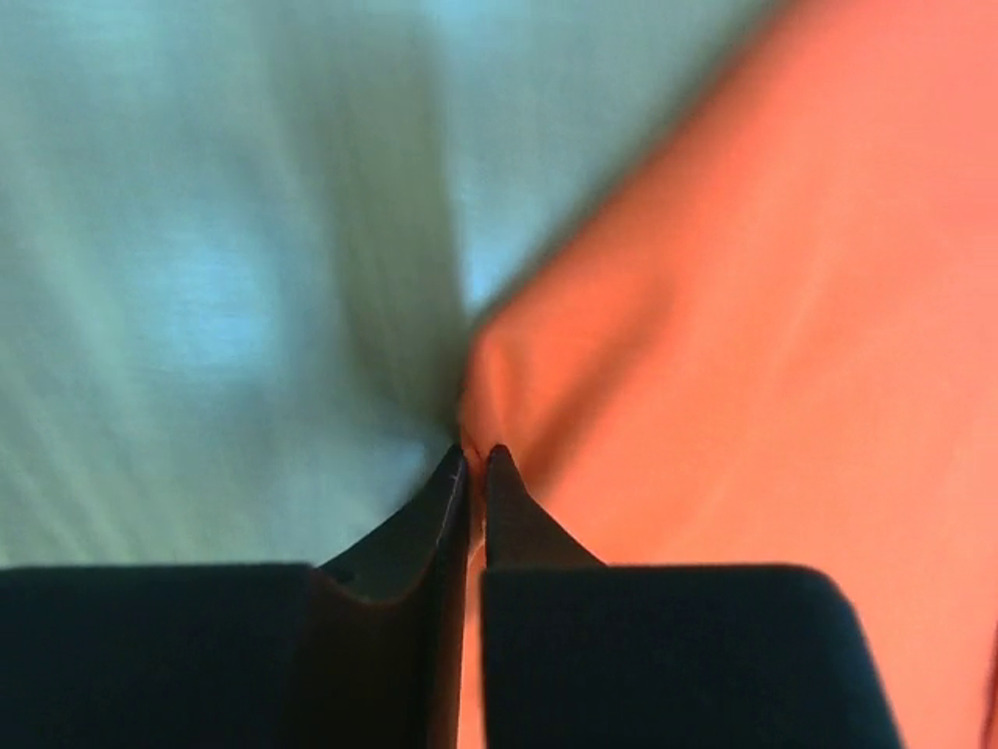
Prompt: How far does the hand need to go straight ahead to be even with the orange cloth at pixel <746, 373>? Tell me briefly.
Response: Roughly 2.4 centimeters ahead of the tips.

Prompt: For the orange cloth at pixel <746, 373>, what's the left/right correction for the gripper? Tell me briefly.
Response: About 7.1 centimeters to the right.

